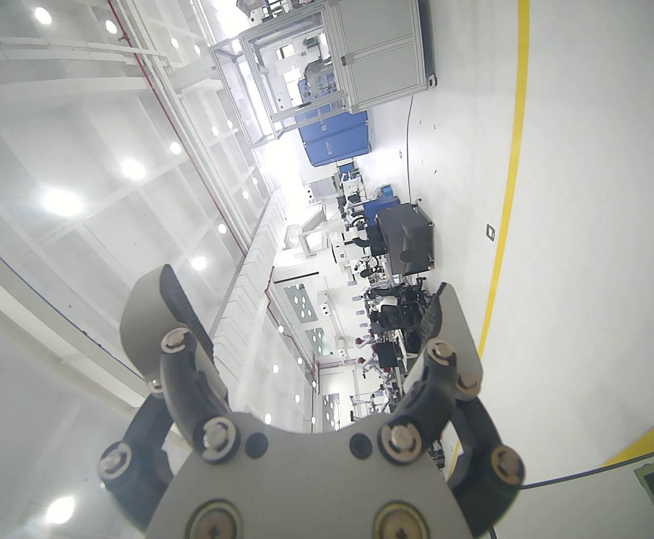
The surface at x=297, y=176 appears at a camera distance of 761.2 centimetres.
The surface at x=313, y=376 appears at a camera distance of 790.7 centimetres.
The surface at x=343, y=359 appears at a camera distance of 765.3 centimetres.
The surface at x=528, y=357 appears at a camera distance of 152.7 centimetres.
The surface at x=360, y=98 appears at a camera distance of 195.9 centimetres.
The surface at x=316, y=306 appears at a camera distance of 730.9 centimetres.
